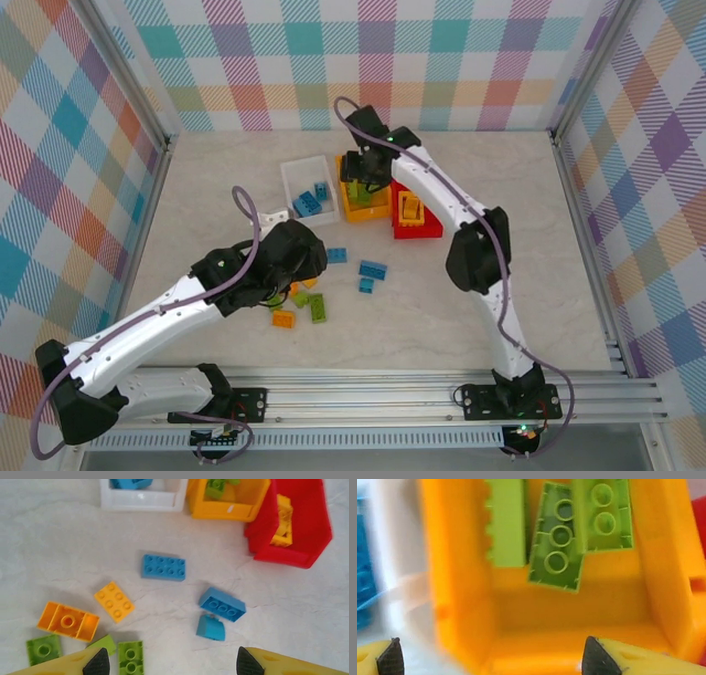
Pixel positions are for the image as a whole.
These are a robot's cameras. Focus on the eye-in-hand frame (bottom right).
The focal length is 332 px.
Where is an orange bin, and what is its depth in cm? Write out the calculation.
Position in the image: (440, 539)
Opposite edges: (426, 525), (687, 489)
Apparent size = √((687 − 426)² + (525 − 489)²) = 263 px
True size ≈ 11.8 cm
Depth = focal length × true size / apparent size = 332 × 11.8 / 263 = 14.9 cm
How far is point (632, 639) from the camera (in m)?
0.19
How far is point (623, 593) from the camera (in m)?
0.21
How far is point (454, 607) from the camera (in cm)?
16.2
